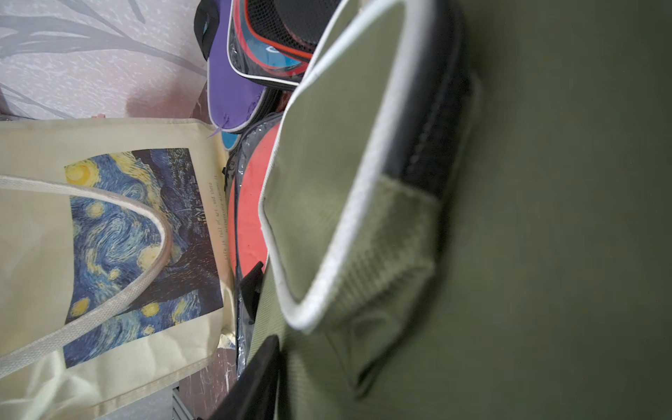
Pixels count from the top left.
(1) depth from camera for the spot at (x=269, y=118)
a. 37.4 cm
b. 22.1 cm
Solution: b
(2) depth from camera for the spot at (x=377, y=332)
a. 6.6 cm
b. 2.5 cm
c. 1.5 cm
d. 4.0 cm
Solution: a
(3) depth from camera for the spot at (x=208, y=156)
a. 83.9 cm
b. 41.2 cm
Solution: b
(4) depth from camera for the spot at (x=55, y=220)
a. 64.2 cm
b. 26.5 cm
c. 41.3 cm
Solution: b
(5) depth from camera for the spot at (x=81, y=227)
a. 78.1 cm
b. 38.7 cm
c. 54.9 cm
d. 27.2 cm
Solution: d
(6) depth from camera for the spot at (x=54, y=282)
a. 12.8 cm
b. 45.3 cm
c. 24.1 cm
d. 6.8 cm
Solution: c
